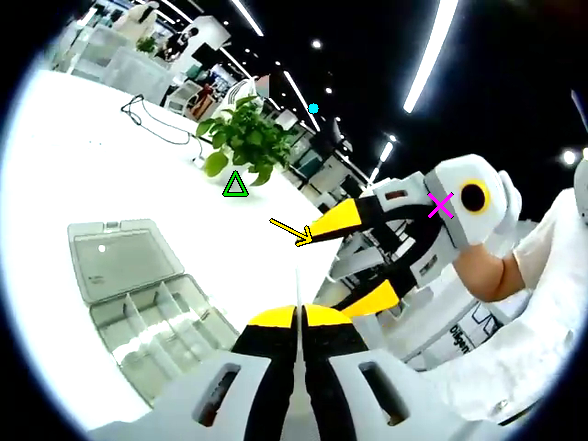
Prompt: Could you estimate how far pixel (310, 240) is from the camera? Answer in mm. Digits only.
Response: 129

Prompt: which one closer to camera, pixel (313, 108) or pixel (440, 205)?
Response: pixel (440, 205)

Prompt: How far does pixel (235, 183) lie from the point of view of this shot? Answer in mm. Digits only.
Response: 767

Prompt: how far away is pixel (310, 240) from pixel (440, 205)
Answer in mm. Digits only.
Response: 119

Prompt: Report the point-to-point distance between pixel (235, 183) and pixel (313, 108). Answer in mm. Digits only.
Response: 5267

